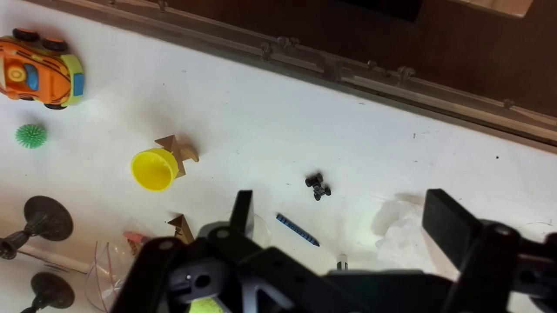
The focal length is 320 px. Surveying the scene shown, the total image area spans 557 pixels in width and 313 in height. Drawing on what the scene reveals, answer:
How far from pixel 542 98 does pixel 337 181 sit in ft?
3.674

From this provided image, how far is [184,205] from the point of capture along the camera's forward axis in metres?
0.533

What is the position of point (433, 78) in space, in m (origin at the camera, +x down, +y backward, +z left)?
(-0.296, -1.181, -0.565)

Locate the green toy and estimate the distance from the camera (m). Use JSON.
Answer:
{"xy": [31, 135], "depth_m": 0.493}

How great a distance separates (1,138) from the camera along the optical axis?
1.758 feet

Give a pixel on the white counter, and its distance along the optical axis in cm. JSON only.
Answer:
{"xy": [278, 113], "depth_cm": 45.0}

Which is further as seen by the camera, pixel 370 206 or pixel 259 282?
pixel 370 206

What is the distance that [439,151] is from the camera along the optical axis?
436mm

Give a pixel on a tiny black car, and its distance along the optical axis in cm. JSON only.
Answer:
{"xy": [317, 186], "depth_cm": 46.8}

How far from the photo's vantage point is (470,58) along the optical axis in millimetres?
1138

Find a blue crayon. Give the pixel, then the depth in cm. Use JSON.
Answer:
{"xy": [298, 229], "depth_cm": 51.1}

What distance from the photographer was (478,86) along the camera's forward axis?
1.168m

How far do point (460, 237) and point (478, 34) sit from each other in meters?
1.241

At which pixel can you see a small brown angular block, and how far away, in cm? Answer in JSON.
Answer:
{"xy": [176, 152], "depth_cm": 45.9}

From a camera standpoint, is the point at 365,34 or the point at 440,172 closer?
the point at 440,172

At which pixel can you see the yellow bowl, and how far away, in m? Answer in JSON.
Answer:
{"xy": [154, 170], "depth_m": 0.448}

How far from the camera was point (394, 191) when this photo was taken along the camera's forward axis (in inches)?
18.38

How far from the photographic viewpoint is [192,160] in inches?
19.63

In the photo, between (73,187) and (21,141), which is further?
(73,187)

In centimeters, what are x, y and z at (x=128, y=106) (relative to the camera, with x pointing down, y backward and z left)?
(-7.9, -48.0, 22.9)

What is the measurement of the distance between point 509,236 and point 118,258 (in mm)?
625

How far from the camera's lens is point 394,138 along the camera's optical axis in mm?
439

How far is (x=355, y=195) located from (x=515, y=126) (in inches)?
9.79
